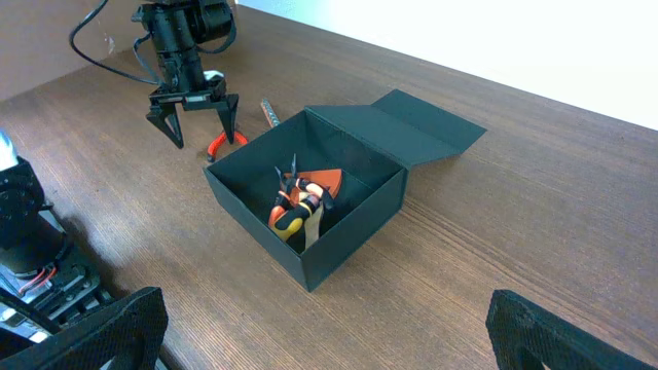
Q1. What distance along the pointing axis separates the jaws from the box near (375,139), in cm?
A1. 38.8 centimeters.

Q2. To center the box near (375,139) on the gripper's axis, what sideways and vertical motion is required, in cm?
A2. 6.8 centimeters right / 6.9 centimeters down.

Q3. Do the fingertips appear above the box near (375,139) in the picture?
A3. No.

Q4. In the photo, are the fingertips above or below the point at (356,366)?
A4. Above.

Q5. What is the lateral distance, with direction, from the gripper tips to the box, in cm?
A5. 6.8 centimeters right.

